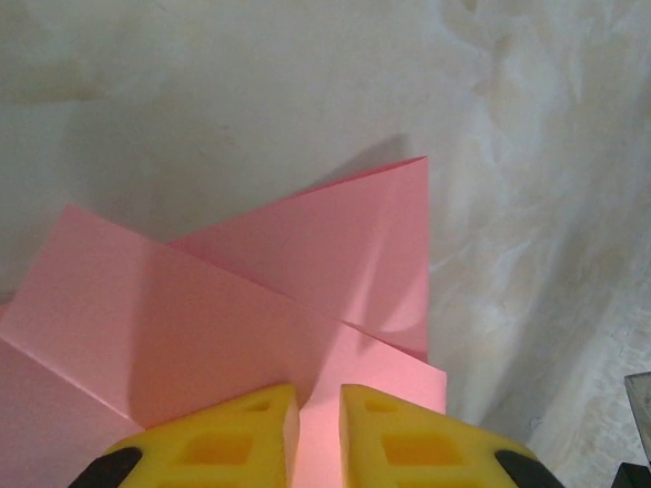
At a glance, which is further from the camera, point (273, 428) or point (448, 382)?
point (448, 382)

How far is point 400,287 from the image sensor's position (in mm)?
106

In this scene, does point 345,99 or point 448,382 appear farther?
point 448,382

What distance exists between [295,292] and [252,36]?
4.6 cm

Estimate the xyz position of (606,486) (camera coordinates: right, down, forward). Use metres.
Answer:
(0.224, 0.194, 0.351)

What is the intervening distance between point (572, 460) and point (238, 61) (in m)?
0.302

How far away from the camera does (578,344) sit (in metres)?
0.214

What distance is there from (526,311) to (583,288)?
5.5 cm

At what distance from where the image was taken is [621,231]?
0.213 meters

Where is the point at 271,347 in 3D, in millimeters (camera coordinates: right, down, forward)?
(-11, 20, 84)

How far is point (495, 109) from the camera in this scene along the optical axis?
11.7cm

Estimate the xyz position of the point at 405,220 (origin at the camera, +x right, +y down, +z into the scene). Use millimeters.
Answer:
(18, -5, 101)

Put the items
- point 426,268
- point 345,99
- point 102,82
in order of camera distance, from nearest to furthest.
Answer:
1. point 102,82
2. point 345,99
3. point 426,268

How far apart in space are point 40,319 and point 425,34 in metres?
0.088

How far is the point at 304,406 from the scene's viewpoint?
95 millimetres

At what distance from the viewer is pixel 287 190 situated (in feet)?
0.261

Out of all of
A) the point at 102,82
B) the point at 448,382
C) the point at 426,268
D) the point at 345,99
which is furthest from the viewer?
the point at 448,382

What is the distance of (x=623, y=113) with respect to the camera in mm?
177

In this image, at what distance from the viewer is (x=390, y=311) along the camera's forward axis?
0.105 meters

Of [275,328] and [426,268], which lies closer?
[275,328]

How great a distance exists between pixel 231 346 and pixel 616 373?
0.293 metres

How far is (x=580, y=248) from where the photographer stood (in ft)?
0.602

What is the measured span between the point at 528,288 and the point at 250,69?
0.132 metres
